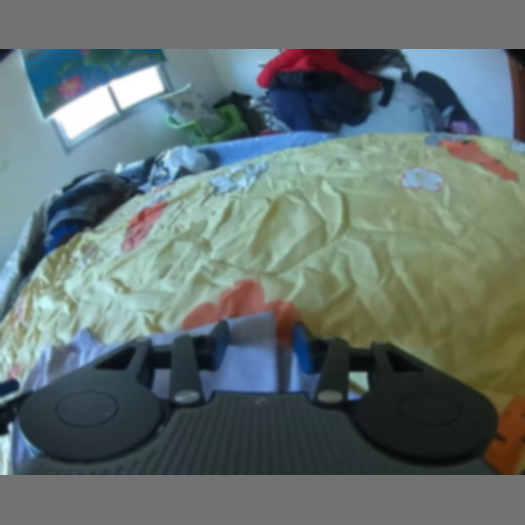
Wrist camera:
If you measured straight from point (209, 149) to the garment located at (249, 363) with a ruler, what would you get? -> Just about 63.9 centimetres.
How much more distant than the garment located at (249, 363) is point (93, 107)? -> Just about 120.1 centimetres.
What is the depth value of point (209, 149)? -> 62.2 centimetres, roughly.
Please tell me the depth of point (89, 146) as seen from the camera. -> 143.8 centimetres or so.
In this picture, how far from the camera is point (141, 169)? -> About 94.3 centimetres.
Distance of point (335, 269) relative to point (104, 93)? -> The distance is about 230.9 centimetres.
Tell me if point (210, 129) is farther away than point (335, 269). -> Yep
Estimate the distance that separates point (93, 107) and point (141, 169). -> About 128.2 centimetres.
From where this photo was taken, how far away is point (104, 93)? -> Point (104, 93) sits about 134.3 centimetres away.
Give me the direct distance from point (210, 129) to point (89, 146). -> Just about 102.0 centimetres.
